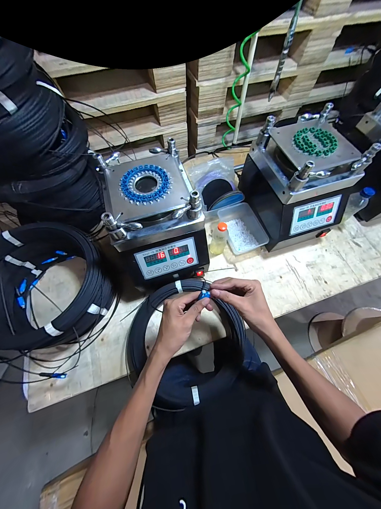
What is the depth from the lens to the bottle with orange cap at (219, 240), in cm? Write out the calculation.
Edges: (222, 221), (215, 255)
True size parallel to the image plane: about 11.1 cm
Apparent size = sqrt((222 - 215)^2 + (255 - 221)^2) = 35 px
Focal length: about 170 px
Depth = focal length * true size / apparent size = 170 * 11.1 / 35 = 53.9 cm
